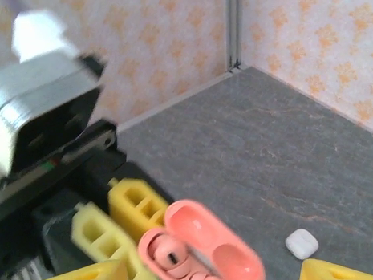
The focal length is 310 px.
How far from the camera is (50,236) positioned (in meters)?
0.144

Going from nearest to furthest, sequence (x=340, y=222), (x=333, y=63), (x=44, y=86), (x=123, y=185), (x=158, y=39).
1. (x=44, y=86)
2. (x=123, y=185)
3. (x=340, y=222)
4. (x=333, y=63)
5. (x=158, y=39)

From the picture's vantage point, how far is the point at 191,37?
2.836 feet

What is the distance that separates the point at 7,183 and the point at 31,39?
0.228 feet

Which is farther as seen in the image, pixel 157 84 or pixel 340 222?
pixel 157 84

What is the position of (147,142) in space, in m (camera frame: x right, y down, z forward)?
(-0.089, 0.006, 0.734)

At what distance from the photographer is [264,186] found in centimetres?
60.1

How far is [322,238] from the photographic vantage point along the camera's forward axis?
19.98 inches

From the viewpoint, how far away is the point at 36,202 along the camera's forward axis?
15.7cm

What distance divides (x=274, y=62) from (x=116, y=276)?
0.856m

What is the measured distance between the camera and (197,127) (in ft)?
2.467

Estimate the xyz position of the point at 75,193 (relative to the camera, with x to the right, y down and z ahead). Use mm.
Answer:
(-56, 27, 163)

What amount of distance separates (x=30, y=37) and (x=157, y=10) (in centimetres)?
66.9

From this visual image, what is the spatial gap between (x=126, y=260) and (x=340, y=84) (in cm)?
70.3

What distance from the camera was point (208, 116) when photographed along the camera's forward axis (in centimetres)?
77.9

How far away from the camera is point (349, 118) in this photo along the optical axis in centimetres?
71.4

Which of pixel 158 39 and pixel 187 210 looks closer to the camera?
pixel 187 210
